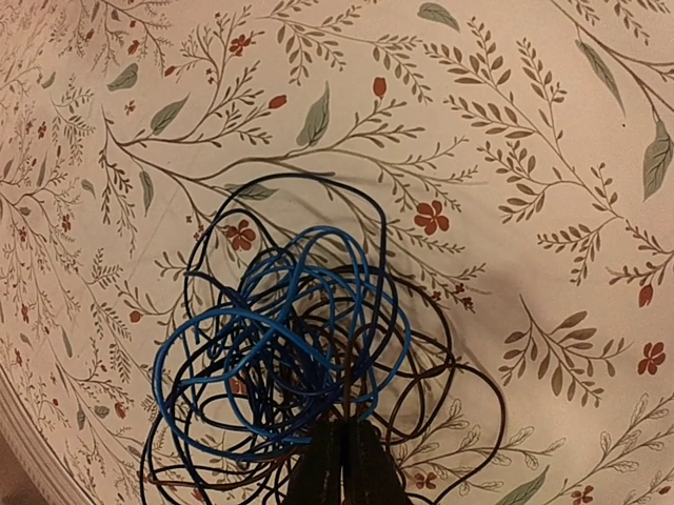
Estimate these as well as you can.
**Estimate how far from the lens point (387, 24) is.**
148 millimetres

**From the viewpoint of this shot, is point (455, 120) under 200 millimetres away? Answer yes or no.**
Yes

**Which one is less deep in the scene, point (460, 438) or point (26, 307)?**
Point (460, 438)

